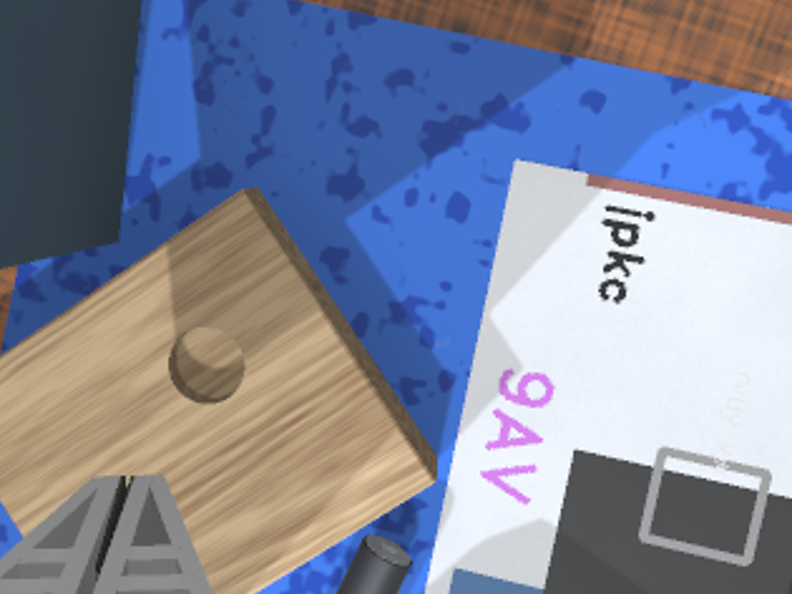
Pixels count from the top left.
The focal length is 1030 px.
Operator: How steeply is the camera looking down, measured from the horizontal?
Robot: about 82°
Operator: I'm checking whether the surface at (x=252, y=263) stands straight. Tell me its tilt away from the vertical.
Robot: about 90°
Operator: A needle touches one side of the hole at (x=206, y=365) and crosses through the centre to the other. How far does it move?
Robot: about 1.5 centimetres
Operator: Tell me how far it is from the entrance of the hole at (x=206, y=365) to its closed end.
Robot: about 0.6 centimetres
